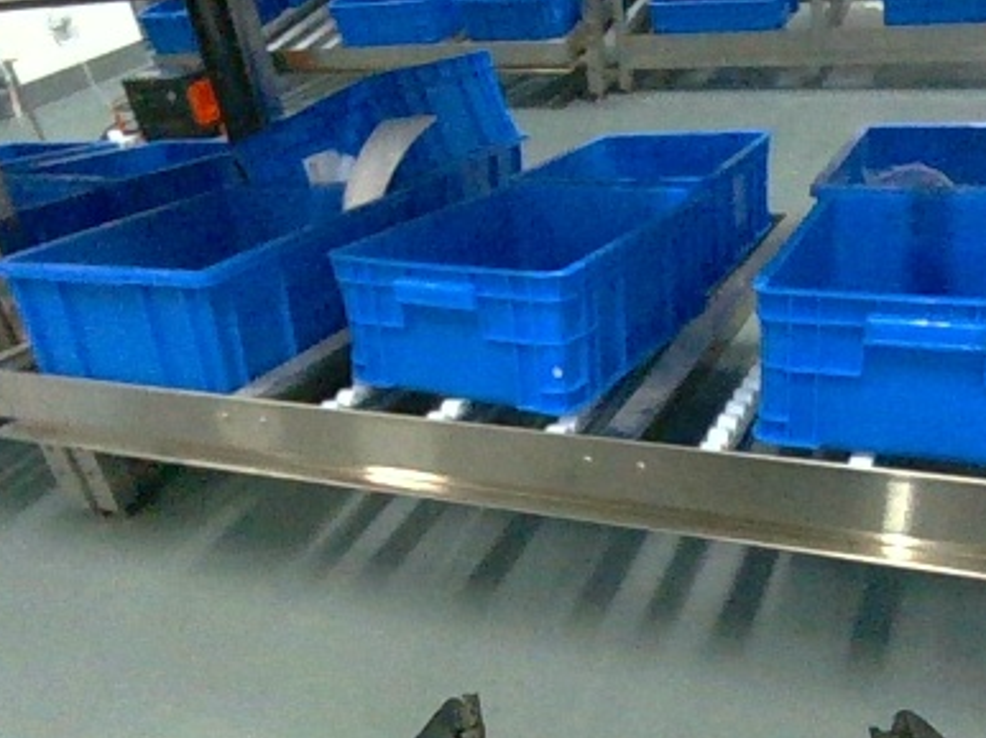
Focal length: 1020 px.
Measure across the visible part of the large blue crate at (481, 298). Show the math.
Real size ~ 44.5 cm
Opposite edges: (346, 298), (680, 298)
Apparent size = 680 - 346 = 334 px
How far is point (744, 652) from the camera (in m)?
1.350
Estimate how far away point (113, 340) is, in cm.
134.2
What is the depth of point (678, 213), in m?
1.343
